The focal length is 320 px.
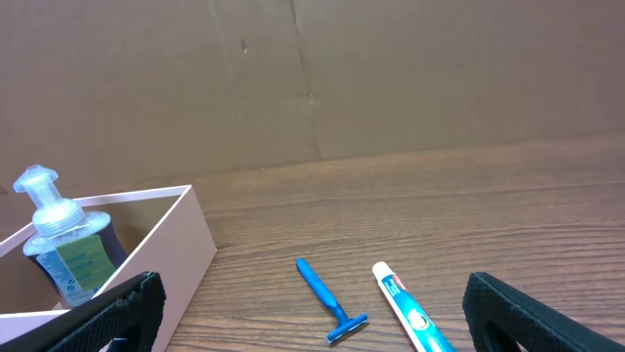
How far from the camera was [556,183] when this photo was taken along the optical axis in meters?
0.437

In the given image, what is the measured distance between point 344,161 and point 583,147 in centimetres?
39.6

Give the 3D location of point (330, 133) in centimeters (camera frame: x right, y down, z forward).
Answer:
(4.0, -8.0, 61.6)

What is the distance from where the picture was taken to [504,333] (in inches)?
3.06

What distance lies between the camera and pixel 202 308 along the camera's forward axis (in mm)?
343

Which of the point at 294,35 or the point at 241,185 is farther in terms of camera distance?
the point at 241,185

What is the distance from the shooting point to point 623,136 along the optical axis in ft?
1.705

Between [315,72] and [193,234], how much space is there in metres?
0.351

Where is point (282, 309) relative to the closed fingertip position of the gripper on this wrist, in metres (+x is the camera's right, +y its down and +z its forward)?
(-0.027, 0.103, 0.228)

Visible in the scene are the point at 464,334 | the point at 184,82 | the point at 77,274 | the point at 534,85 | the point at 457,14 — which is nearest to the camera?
the point at 464,334

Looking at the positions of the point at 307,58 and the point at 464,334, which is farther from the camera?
the point at 307,58

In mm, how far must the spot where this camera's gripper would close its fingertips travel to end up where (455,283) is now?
274

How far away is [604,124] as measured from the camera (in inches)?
21.47

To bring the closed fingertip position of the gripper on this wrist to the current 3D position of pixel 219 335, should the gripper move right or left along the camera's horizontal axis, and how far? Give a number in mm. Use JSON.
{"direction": "left", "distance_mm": 88}

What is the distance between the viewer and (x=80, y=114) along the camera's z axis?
2.181 feet

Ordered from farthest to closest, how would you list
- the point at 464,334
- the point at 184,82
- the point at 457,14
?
1. the point at 184,82
2. the point at 457,14
3. the point at 464,334

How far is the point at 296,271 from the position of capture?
0.370 metres

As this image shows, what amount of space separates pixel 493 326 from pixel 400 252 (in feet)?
0.977

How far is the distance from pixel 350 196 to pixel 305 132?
0.181 meters

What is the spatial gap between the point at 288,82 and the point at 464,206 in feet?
1.184

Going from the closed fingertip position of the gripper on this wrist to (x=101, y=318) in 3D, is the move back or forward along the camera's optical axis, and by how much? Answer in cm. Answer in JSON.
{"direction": "back", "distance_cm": 2.4}

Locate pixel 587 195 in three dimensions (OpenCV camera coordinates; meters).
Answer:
(0.355, 0.026, 0.401)

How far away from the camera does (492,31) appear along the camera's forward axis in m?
0.504

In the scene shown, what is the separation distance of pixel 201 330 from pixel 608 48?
70.2 cm

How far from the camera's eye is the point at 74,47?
1.966 feet

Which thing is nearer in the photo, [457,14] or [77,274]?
[77,274]

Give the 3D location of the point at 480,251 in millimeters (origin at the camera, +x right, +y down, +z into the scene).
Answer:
(188, 85, 346)
